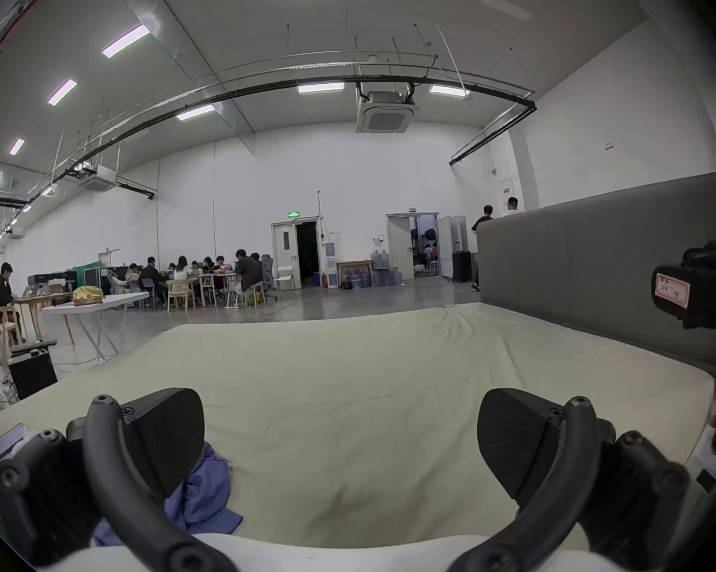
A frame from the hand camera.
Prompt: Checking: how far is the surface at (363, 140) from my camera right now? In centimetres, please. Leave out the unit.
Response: 686.3

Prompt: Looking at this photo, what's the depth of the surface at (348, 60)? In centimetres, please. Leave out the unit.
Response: 379.4

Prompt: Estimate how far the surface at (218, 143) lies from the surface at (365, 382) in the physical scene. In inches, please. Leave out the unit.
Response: 352.5

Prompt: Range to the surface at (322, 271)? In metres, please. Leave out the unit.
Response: 7.113

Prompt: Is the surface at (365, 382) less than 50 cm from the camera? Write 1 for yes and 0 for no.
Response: 0

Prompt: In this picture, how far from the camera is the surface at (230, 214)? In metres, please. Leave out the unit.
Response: 6.709

